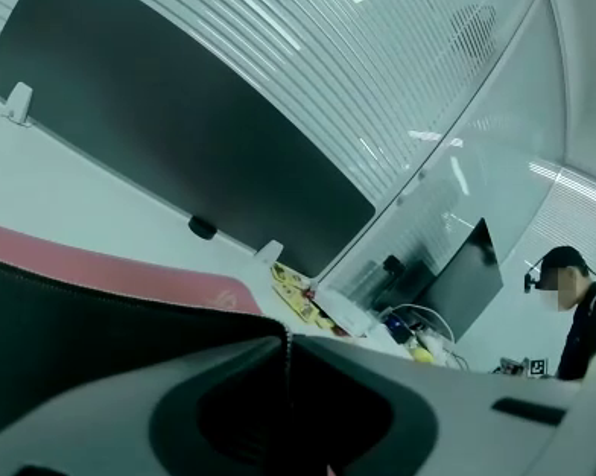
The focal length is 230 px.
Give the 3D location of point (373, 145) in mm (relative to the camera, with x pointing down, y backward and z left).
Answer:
(-210, -490, -173)

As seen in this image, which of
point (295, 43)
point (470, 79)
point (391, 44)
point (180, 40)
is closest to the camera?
point (180, 40)

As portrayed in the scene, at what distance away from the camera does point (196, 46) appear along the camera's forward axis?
250 mm

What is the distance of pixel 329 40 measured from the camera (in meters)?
0.339

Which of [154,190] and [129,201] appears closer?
[129,201]

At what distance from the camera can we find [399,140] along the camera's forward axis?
0.509m

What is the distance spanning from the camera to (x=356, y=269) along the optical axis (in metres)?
0.685

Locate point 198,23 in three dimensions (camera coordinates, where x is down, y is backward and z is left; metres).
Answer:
(-0.336, -0.256, 0.151)

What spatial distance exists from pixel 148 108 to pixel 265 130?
0.187m

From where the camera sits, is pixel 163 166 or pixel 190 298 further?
pixel 163 166

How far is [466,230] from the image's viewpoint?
33.32 inches

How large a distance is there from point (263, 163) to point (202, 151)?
0.105 metres

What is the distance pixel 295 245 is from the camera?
1.662 ft

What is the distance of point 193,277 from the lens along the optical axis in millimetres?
284

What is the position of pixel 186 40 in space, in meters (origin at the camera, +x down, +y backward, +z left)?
(-0.281, -0.240, 0.155)

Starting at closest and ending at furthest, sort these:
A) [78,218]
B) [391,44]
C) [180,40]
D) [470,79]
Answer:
[78,218] < [180,40] < [391,44] < [470,79]

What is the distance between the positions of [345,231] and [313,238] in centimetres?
8.2

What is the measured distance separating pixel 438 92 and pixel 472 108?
0.150m

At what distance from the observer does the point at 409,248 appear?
74.2 centimetres

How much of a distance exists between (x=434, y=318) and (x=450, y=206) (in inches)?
15.31

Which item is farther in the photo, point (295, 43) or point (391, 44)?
point (391, 44)

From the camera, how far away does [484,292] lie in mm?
819

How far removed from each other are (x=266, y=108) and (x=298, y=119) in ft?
0.281
